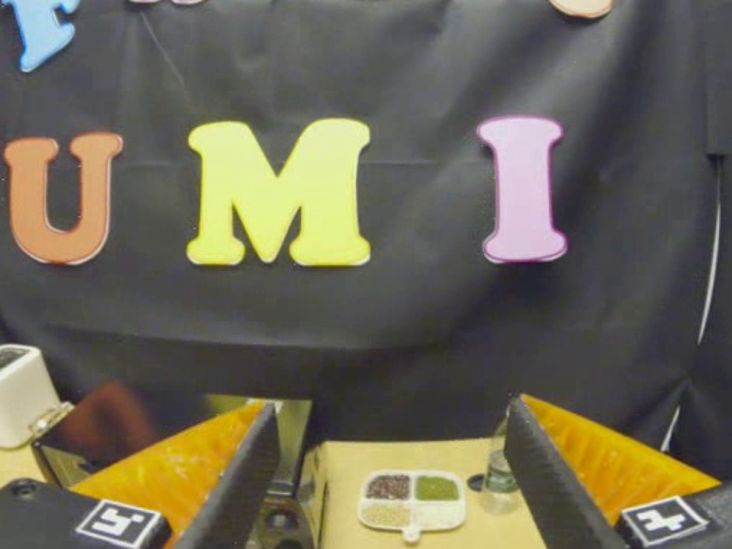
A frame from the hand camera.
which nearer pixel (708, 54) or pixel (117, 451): pixel (117, 451)
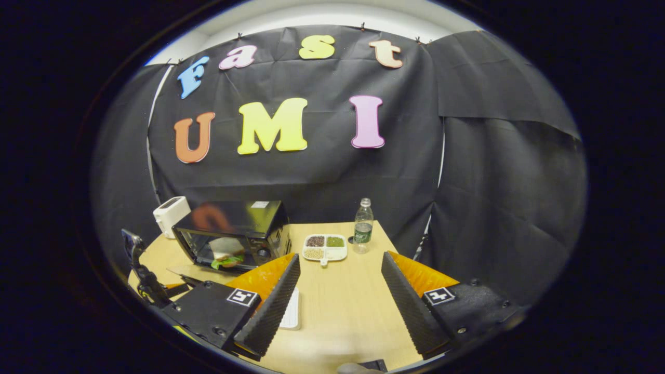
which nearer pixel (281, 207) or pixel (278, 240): pixel (278, 240)
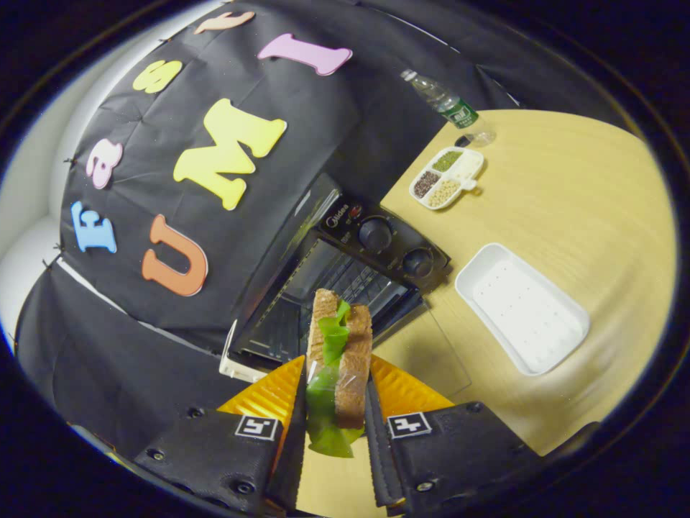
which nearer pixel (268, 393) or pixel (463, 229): pixel (268, 393)
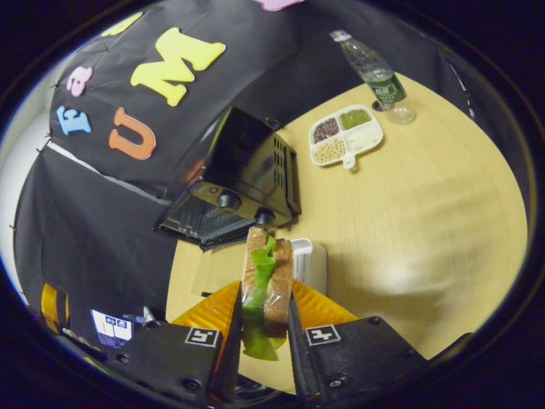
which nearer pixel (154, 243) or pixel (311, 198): pixel (311, 198)
